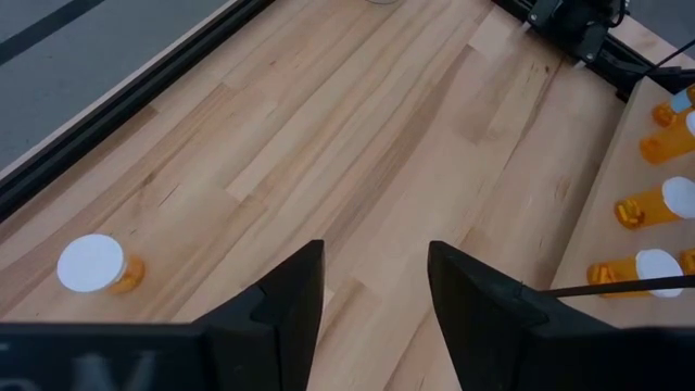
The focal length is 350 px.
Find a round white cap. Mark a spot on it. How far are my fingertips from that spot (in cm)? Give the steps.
Where the fingertips would meet: pixel (382, 260), depth ≈ 11.0 cm
Round white cap: pixel (679, 186), depth ≈ 37.3 cm
Ahead = object depth - fingertip depth = 37.3 - 11.0 = 26.3 cm
Right of the fingertips ≈ 34.3 cm
Down from the fingertips ≈ -3.2 cm
Straight-line distance = √(ahead² + right² + down²) = √(26.3² + 34.3² + (-3.2)²) = 43.3 cm
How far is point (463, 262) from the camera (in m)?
0.088
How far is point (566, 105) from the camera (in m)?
0.538
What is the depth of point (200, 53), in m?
0.424
